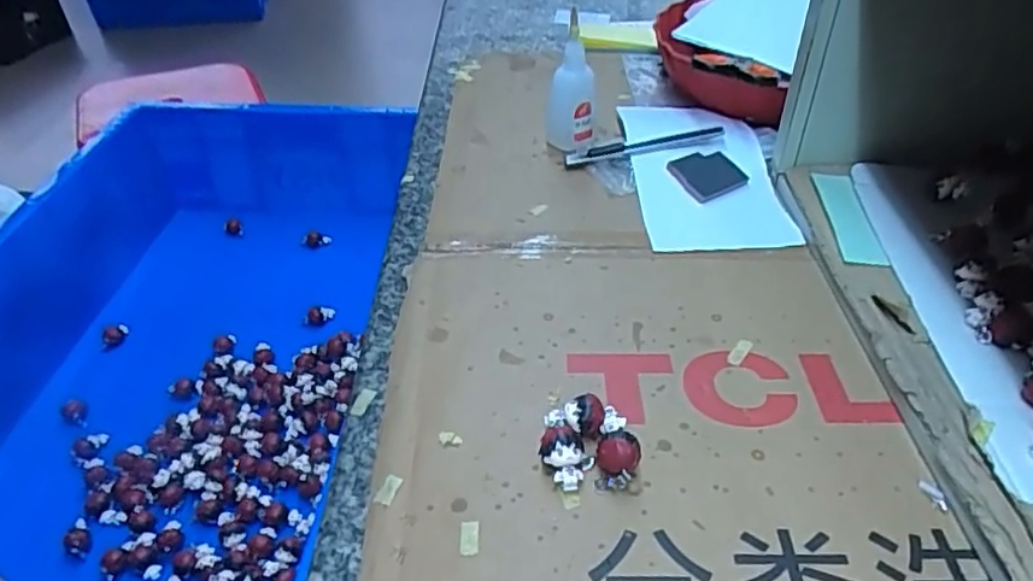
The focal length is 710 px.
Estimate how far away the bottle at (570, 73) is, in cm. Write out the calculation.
Edges: (572, 7), (569, 152)
Real size ≈ 11.2 cm
Size in the image = √((572 - 569)² + (152 - 7)²) = 145 px
Depth = focal length × real size / size in the image = 710 × 11.2 / 145 = 54.8 cm
